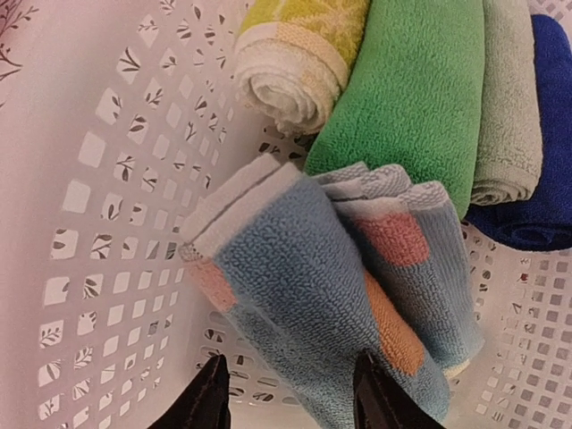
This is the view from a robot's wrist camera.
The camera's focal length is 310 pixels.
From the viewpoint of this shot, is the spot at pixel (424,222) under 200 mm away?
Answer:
yes
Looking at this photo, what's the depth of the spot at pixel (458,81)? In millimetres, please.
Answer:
about 97 mm
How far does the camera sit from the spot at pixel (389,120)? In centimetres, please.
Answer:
about 9.6 cm
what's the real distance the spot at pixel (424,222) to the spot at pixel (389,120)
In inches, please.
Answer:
about 1.5 in
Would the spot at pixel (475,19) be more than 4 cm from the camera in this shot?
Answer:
yes
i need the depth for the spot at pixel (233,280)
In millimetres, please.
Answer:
about 76 mm
